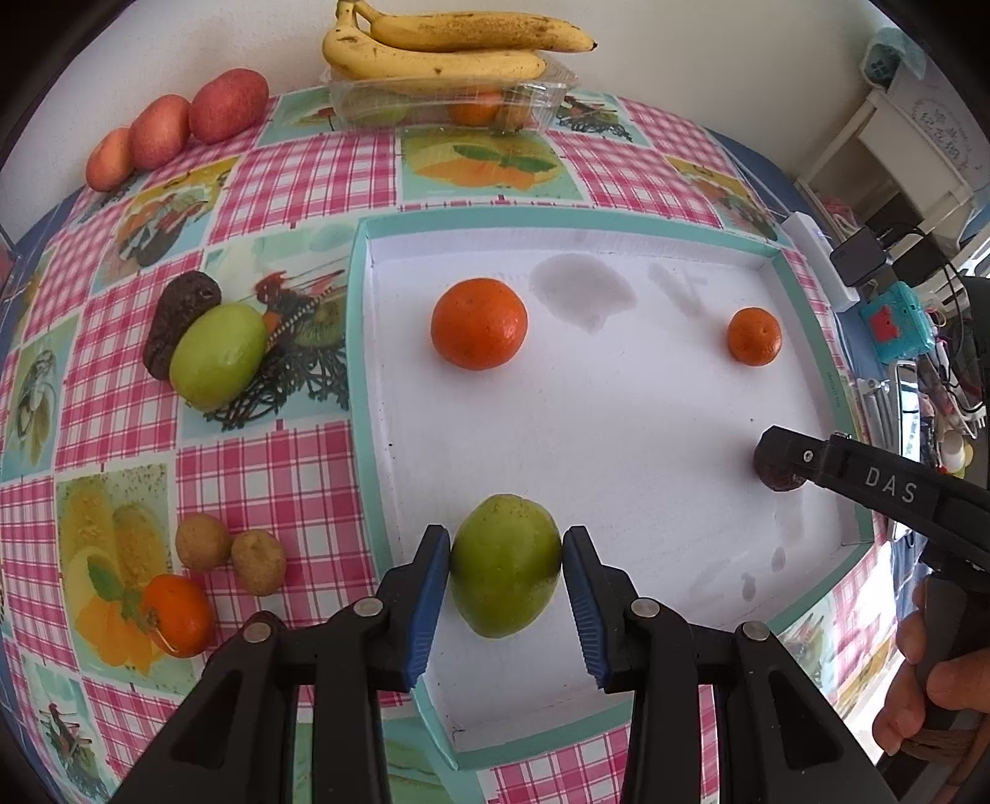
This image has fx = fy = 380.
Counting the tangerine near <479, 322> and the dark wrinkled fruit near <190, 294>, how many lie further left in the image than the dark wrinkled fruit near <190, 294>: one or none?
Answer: none
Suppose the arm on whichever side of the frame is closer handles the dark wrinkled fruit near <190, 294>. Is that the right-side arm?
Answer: no
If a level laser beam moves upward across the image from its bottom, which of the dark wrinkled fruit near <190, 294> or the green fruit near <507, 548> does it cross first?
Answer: the green fruit
